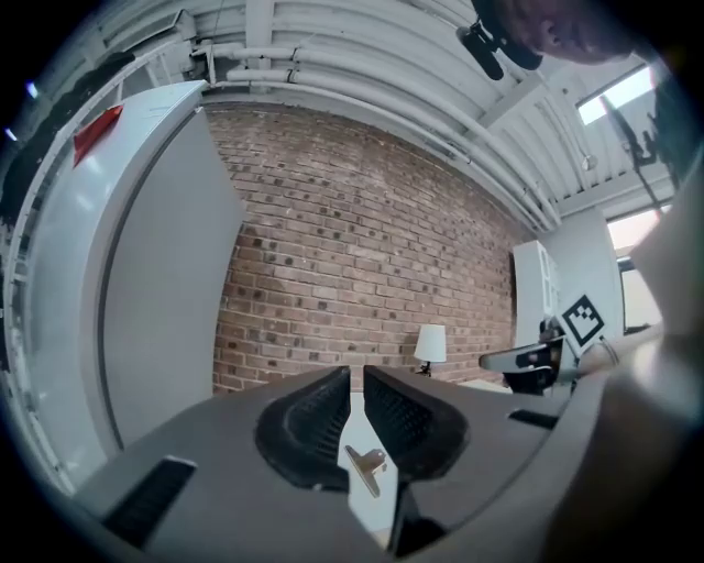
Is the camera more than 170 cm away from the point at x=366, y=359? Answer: No.
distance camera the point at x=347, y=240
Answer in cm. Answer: 81.8 cm.
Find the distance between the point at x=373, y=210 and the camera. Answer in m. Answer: 0.886 m.
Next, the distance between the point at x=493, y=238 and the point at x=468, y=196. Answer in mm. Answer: 448 mm.
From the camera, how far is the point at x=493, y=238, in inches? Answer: 48.4 in.
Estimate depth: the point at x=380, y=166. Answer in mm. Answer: 954 mm.
